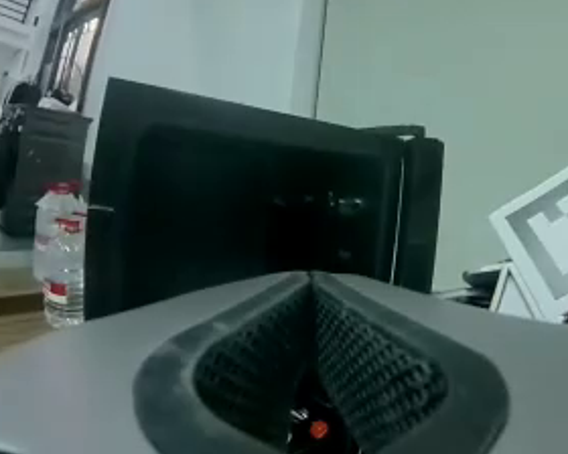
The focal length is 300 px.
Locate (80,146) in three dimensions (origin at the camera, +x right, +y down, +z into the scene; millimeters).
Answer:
(-1568, -516, 2091)

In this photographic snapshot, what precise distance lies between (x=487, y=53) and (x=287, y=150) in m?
1.400

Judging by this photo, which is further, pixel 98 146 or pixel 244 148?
pixel 244 148

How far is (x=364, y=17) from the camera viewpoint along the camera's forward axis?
1.408m

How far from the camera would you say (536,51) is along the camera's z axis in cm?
98.1

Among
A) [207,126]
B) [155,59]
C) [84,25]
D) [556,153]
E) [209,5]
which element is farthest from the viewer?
[84,25]

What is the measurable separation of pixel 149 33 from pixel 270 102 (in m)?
1.543

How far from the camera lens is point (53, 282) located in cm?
135.4

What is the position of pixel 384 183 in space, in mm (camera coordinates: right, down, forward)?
(147, -59, 436)

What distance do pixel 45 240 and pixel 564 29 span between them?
110.44 inches

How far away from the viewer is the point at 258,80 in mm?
1585

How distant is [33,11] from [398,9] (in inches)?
290.26

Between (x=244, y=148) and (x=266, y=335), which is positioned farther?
(x=244, y=148)

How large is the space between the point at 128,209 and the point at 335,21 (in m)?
1.759

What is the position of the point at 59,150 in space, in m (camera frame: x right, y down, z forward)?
(-1.640, -0.446, 1.954)

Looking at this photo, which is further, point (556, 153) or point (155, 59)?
point (155, 59)

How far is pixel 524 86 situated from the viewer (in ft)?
3.443

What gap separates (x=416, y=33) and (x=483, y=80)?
0.434m

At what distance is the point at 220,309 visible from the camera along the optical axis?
0.319ft

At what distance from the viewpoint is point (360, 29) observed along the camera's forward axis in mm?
1431

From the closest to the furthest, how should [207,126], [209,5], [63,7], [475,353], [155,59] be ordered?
[475,353] → [207,126] → [209,5] → [155,59] → [63,7]

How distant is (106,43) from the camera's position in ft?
8.334

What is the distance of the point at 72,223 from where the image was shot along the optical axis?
1361 millimetres
